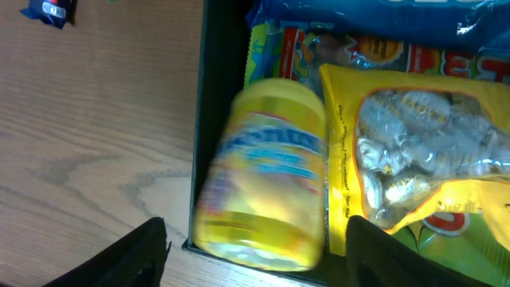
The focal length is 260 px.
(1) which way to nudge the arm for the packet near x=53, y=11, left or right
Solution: Left
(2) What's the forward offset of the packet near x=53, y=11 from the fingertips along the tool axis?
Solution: 167 mm
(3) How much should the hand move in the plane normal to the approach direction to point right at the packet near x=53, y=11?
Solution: 167 mm left; 82 mm up
